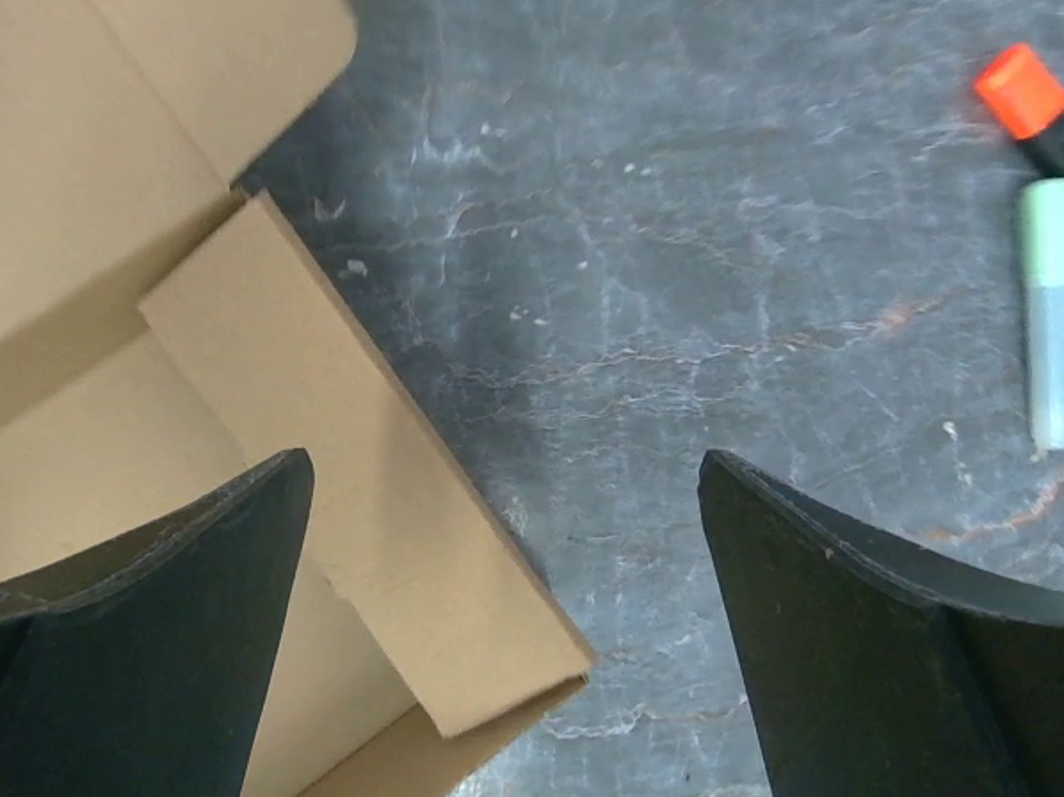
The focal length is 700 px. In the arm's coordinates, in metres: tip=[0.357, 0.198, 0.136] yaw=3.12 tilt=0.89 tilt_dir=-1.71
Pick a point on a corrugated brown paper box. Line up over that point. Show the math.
Corrugated brown paper box: pixel (121, 77)
Where the gripper would land: (459, 430)
Error right in the picture ≈ -0.091 m
Error up in the picture ≈ 0.095 m
Picture right, in the arm's axes = (cos(yaw), sin(yaw)) = (cos(3.12), sin(3.12)) = (-1.000, 0.022)
Picture up, in the arm's axes = (-sin(yaw), cos(yaw)) = (-0.022, -1.000)
Move = error right × picture right + error up × picture up = -0.091 × (-1.000, 0.022) + 0.095 × (-0.022, -1.000) = (0.089, -0.097) m
Goal = tip + move = (0.357, 0.198) + (0.089, -0.097) = (0.446, 0.101) m
Length of the move = √(0.089² + (-0.097)²) = 0.132 m
Lined up to begin with (within 0.02 m)? 0.132 ≥ 0.02, so no
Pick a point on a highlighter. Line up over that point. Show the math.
Highlighter: pixel (1052, 226)
Where the gripper would land: (459, 430)
Error right in the picture ≈ 0.254 m
Error up in the picture ≈ 0.085 m
Picture right, in the arm's axes = (cos(yaw), sin(yaw)) = (cos(3.12), sin(3.12)) = (-1.000, 0.022)
Picture up, in the arm's axes = (-sin(yaw), cos(yaw)) = (-0.022, -1.000)
Move = error right × picture right + error up × picture up = 0.254 × (-1.000, 0.022) + 0.085 × (-0.022, -1.000) = (-0.256, -0.079) m
Goal = tip + move = (0.357, 0.198) + (-0.256, -0.079) = (0.101, 0.119) m
Length of the move = √((-0.256)² + (-0.079)²) = 0.268 m
Lined up to begin with (within 0.02 m)? 0.268 ≥ 0.02, so no
